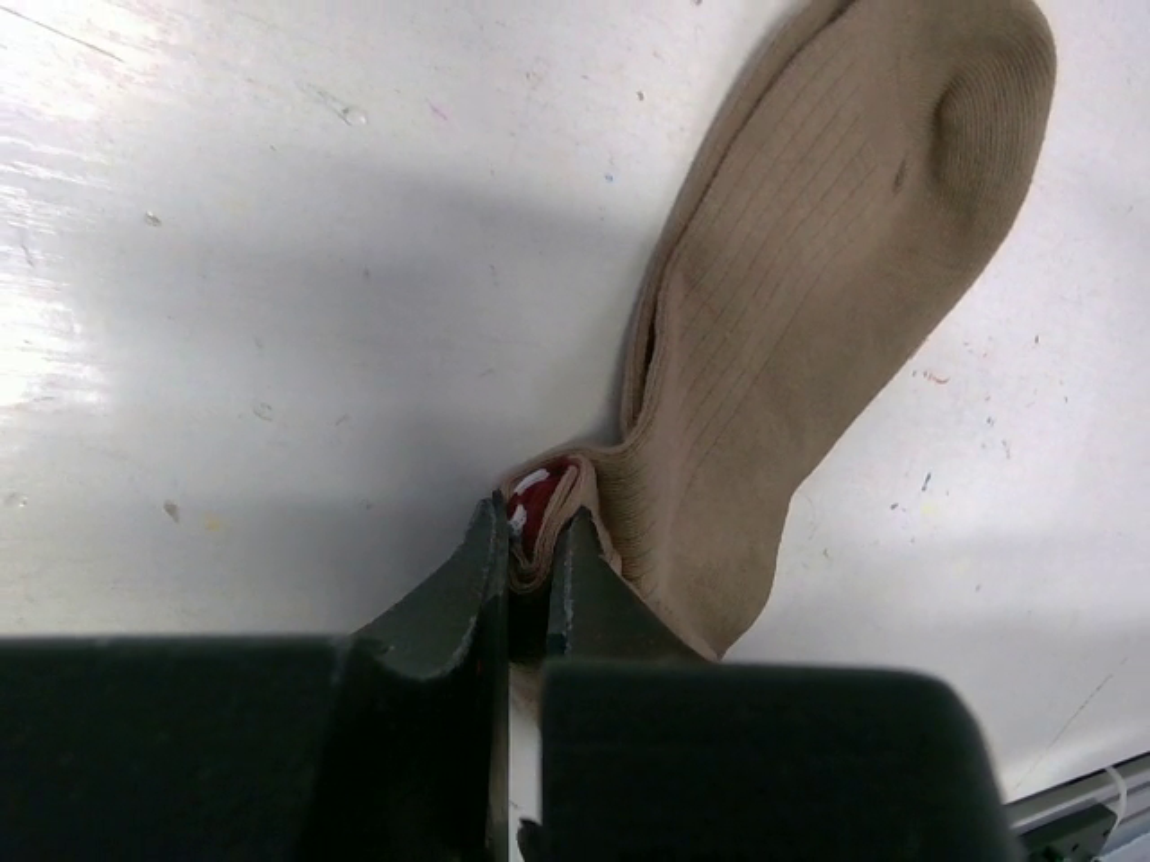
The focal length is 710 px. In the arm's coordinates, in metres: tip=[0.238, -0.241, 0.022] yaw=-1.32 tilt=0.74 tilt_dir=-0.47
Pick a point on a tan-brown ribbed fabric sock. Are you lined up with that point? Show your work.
Tan-brown ribbed fabric sock: at (852, 193)
Going straight down, the gripper lands at: (515, 494)
Gap right in the image ≈ 0.088 m
Gap up in the image ≈ 0.065 m
Image right, in the arm's axes = (cos(yaw), sin(yaw)) = (cos(-1.32), sin(-1.32)) = (0.248, -0.969)
Image up, in the arm's axes = (-sin(yaw), cos(yaw)) = (0.969, 0.248)
Move = gap right × image right + gap up × image up = 0.088 × (0.248, -0.969) + 0.065 × (0.969, 0.248) = (0.085, -0.069) m
Goal = tip + move = (0.238, -0.241) + (0.085, -0.069) = (0.323, -0.310) m
Length of the move = √(0.085² + (-0.069)²) = 0.109 m
Lined up (within 0.02 m)? 0.109 ≥ 0.02, so no
